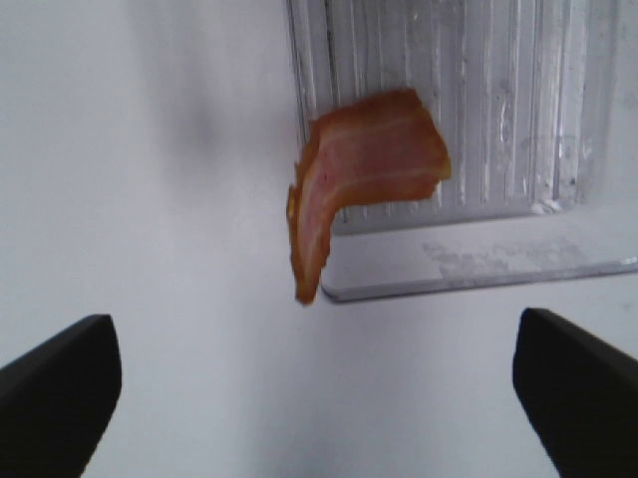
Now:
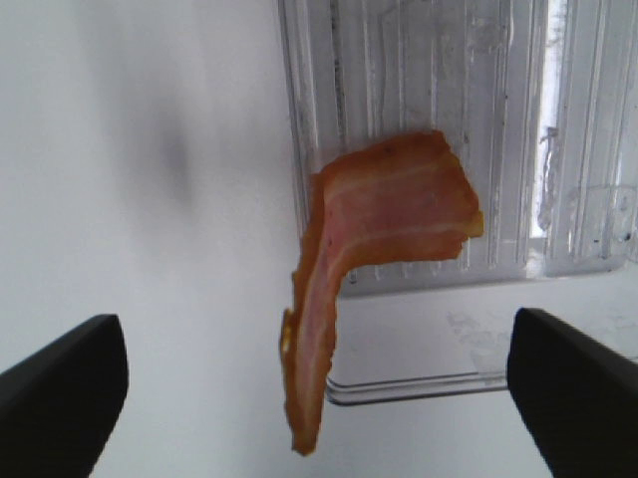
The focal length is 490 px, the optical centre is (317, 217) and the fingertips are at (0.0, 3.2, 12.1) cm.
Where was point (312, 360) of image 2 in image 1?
[311, 245]
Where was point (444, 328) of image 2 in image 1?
[419, 252]
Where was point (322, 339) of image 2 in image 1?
[318, 239]
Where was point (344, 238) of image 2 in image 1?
[337, 179]
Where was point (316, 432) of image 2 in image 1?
[315, 288]
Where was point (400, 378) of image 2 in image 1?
[383, 284]
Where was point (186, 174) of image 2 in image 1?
[211, 143]
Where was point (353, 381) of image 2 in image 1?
[344, 287]
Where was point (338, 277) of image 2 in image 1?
[332, 210]
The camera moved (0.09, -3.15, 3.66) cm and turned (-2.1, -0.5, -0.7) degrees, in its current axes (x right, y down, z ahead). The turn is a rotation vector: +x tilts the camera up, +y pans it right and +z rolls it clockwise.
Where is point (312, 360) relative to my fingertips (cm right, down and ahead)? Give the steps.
In image 1: (311, 245)
Lens distortion: small
With the camera's turn undone = (311, 245) rotated by (2.1, 0.5, 0.7) degrees = (315, 227)
Parallax in y = 227 - 360 = -133 px
Pixels from centre = 227 - 217 = 10 px
Depth = (focal length · move down - pixels from centre · move ahead) / parallax = (490 · (-3.15) - 10 · 3.66) / (-133) = (-1543.5 - 36.6) / (-133) = -1580.1 / (-133) = 11.9 cm
Right of the camera = (x - centre x) · depth / focal length = (312 - 317) · 11.9 / 490 = -0.1 cm
Down from the camera = (y - centre y) · depth / focal length = (360 - 217) · 11.9 / 490 = 3.5 cm
From the fingertips = (right, down, depth) - fingertips = (-0.1, 3.5, 11.9) - (0.0, 3.2, 12.1) = (-0.1, 0.3, -0.2) cm
Would closing now pinch that exact spot? yes
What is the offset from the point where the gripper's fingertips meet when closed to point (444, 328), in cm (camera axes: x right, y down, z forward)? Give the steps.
In image 1: (419, 252)
Lens distortion: small
With the camera's turn undone = (419, 252) rotated by (2.1, 0.5, 0.7) degrees = (423, 235)
Parallax in y = 235 - 328 = -93 px
Pixels from centre = 235 - 217 = 18 px
Depth = (focal length · move down - pixels from centre · move ahead) / parallax = (490 · (-3.15) - 18 · 3.66) / (-93) = (-1543.5 - 65.88) / (-93) = -1609.38 / (-93) = 17.3 cm
Right of the camera = (x - centre x) · depth / focal length = (444 - 317) · 17.3 / 490 = 4.5 cm
Down from the camera = (y - centre y) · depth / focal length = (328 - 217) · 17.3 / 490 = 3.9 cm
From the fingertips = (right, down, depth) - fingertips = (4.5, 3.9, 17.3) - (0.0, 3.2, 12.1) = (4.5, 0.7, 5.2) cm
Would closing now pinch that exact spot? no
